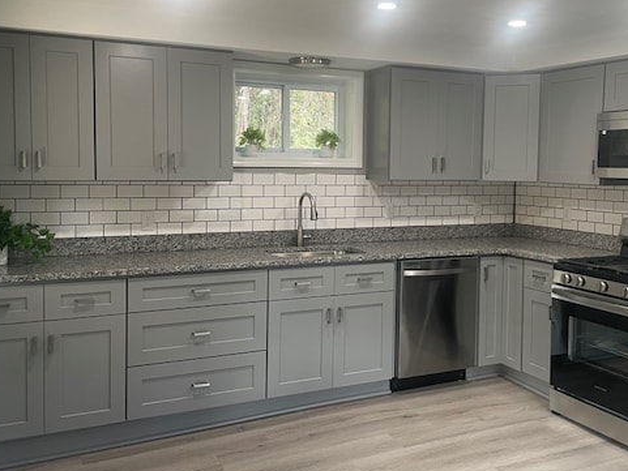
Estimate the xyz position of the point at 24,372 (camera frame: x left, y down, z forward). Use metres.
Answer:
(1.44, 0.68, 3.20)

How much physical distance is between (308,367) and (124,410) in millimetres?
1086

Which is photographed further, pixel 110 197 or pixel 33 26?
pixel 110 197

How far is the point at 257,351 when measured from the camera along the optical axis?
3727 mm

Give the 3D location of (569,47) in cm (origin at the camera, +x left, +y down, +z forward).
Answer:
(-169, -124, 401)

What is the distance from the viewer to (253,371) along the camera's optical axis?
3.73m

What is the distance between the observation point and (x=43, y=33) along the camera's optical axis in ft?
11.0

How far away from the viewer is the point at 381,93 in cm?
435

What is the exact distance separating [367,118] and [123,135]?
5.84 ft

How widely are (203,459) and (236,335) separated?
693mm

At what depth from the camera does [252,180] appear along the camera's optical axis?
427cm

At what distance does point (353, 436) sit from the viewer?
3572 mm

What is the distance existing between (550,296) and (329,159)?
177 centimetres

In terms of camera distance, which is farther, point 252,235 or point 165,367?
point 252,235

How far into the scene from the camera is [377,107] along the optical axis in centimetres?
441

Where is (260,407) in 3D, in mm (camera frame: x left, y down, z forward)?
(322, 1042, 3851)

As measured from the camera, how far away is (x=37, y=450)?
3.31 meters

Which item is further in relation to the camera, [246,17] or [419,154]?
[419,154]

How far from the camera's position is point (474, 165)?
4.60 meters

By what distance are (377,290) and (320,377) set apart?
0.66 metres

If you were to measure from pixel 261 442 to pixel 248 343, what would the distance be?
0.55m
